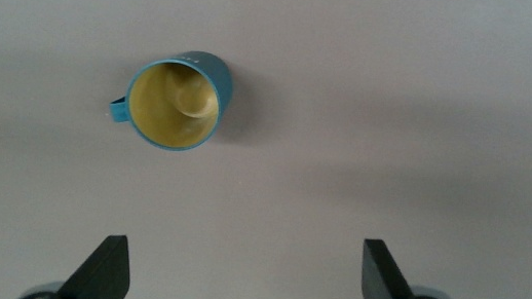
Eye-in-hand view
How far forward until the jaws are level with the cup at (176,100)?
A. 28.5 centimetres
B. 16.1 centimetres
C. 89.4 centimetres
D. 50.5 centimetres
A. 28.5 centimetres
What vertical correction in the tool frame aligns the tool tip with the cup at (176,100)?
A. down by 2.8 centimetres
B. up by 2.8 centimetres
B. up by 2.8 centimetres
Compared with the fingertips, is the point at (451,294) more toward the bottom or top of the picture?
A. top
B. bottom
B. bottom
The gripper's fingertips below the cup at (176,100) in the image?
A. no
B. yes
B. yes
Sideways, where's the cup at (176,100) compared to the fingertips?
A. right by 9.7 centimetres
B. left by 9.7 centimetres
B. left by 9.7 centimetres
